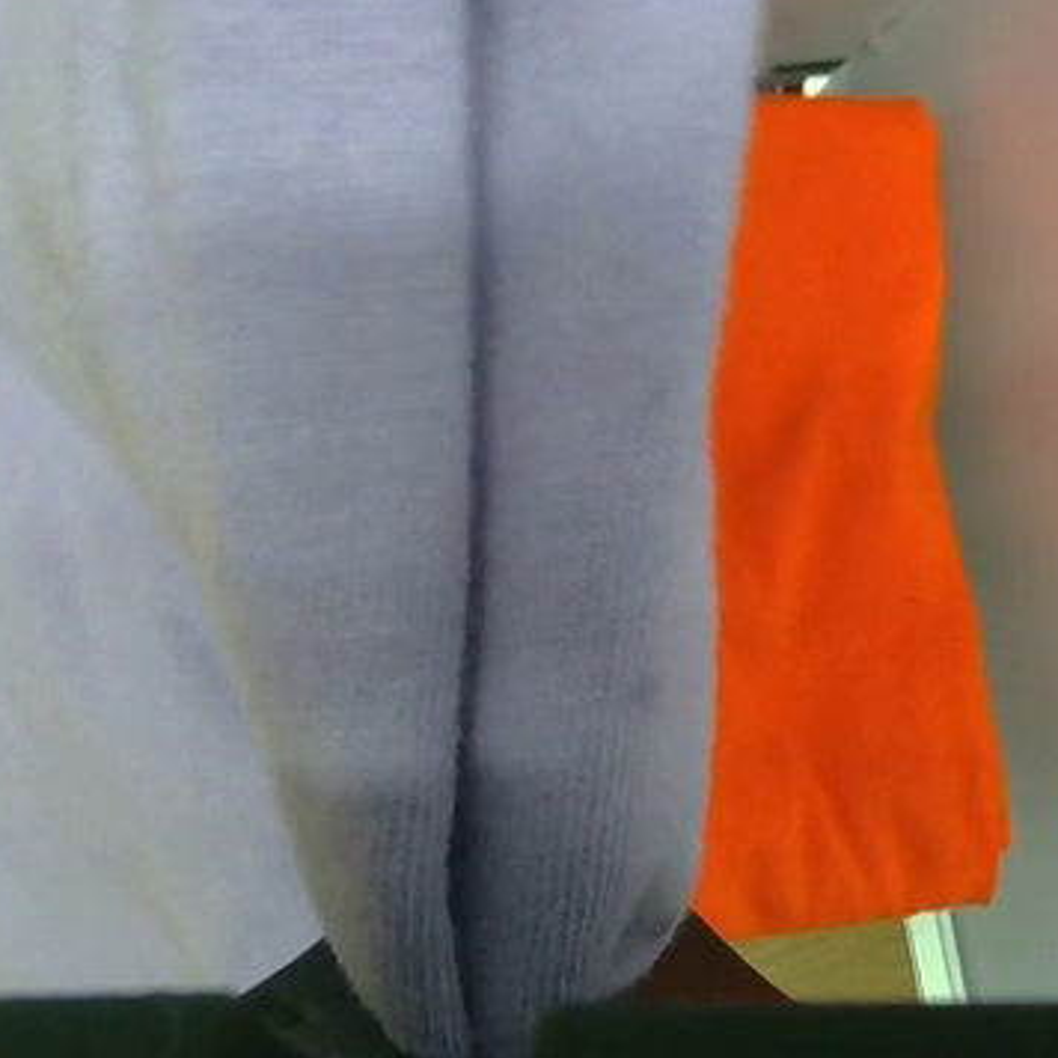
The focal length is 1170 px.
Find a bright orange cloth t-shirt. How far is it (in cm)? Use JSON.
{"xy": [833, 512], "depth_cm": 28.6}
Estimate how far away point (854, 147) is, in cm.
28.7
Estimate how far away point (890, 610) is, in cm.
29.0
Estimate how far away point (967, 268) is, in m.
0.295
